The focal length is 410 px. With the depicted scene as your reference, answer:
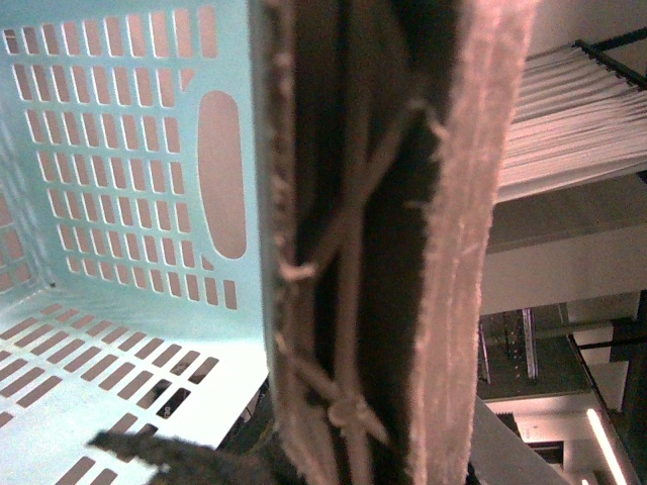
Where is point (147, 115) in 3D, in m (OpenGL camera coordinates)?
(-0.111, 0.083, -0.252)

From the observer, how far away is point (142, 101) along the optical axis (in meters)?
0.248

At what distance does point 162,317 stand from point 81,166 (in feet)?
0.402

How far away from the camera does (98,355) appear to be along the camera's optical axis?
27.6 cm

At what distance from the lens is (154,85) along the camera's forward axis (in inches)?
9.51

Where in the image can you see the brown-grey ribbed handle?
(354,253)

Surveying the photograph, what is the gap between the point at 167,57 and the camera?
0.231 meters

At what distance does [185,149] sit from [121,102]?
0.051 m

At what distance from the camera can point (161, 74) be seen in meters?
0.237

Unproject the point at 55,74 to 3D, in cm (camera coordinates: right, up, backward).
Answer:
(-17.5, 11.4, -26.1)

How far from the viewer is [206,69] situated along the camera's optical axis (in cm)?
22.7

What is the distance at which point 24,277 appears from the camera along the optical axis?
12.73 inches

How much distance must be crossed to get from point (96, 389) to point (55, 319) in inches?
3.53

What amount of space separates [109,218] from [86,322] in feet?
0.268

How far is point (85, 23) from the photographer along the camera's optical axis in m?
0.241
